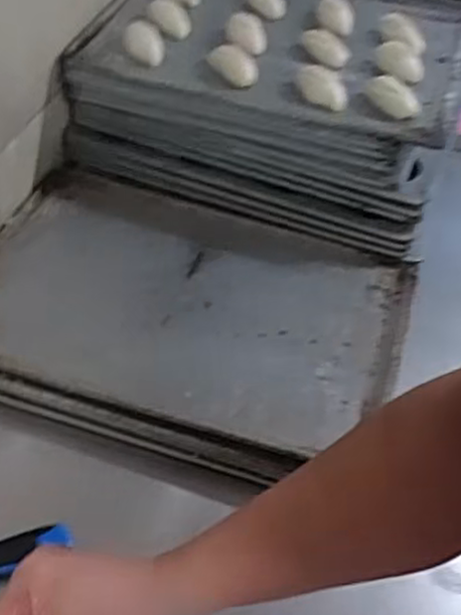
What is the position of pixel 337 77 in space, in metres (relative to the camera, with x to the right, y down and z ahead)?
(0.128, -0.275, 0.934)

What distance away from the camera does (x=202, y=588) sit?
0.429 meters

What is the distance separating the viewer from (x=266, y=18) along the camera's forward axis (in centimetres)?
102.8

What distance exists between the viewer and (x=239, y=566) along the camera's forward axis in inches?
16.99

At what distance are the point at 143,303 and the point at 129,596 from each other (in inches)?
16.92

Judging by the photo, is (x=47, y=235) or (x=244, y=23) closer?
(x=47, y=235)

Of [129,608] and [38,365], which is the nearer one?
[129,608]

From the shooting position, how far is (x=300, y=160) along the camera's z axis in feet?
2.903

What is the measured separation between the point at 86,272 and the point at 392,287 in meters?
0.351

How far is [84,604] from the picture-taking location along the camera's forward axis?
1.373 feet

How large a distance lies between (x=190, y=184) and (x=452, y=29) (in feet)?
1.422

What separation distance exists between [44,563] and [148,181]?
62.2 centimetres

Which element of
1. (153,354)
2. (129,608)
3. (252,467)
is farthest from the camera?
(153,354)

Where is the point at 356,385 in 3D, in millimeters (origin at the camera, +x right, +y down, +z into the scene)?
(124, 80, 736)

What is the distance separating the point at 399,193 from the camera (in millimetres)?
875

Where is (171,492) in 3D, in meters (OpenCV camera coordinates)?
(-0.056, 0.175, 0.682)

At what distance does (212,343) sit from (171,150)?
11.31 inches

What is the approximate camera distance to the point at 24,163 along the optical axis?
2.951 feet

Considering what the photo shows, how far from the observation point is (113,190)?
3.123ft

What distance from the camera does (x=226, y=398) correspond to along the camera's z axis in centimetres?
70.6

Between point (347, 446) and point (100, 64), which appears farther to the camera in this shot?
point (100, 64)

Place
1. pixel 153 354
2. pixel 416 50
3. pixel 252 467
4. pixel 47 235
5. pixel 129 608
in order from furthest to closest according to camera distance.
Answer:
pixel 416 50 → pixel 47 235 → pixel 153 354 → pixel 252 467 → pixel 129 608

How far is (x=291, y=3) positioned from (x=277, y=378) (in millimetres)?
559
